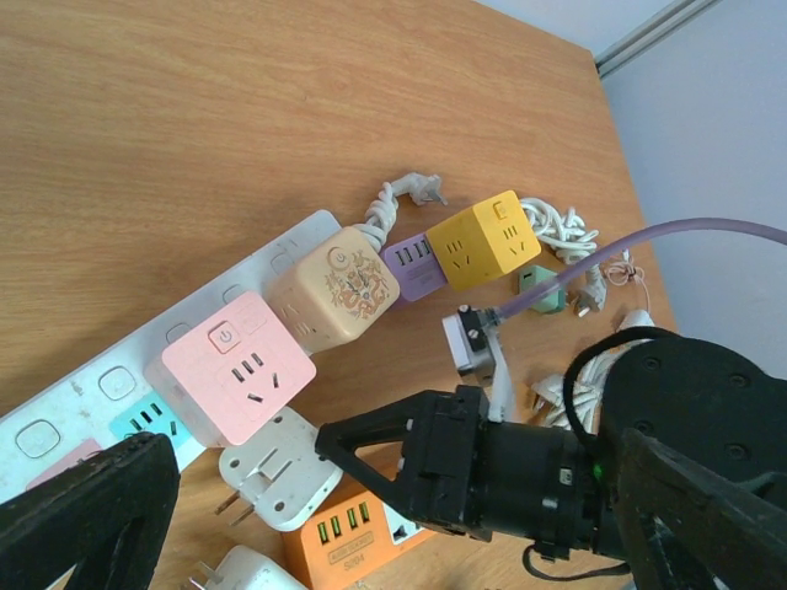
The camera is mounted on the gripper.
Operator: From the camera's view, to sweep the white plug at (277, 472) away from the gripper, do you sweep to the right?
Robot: No
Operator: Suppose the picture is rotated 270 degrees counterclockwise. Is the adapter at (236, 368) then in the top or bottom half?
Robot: Top
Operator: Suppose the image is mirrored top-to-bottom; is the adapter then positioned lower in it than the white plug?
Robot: Yes
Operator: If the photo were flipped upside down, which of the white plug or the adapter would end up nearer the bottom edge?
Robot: The adapter
